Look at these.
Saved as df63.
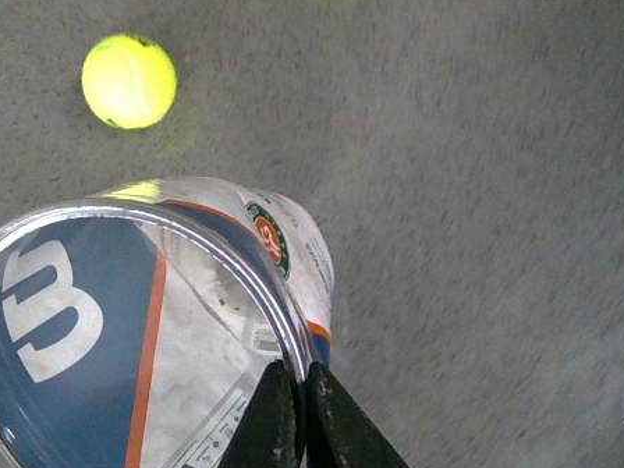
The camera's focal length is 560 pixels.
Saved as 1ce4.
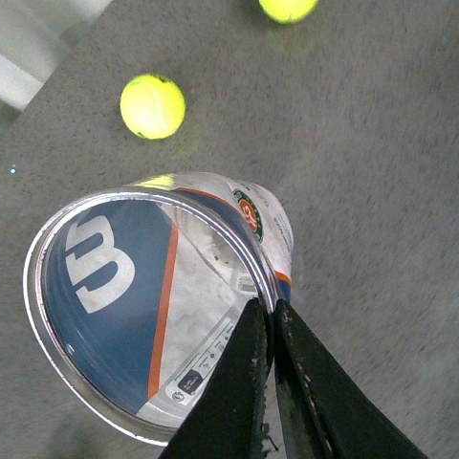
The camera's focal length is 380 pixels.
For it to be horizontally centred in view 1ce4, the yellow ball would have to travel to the right.
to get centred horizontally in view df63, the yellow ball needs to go right.
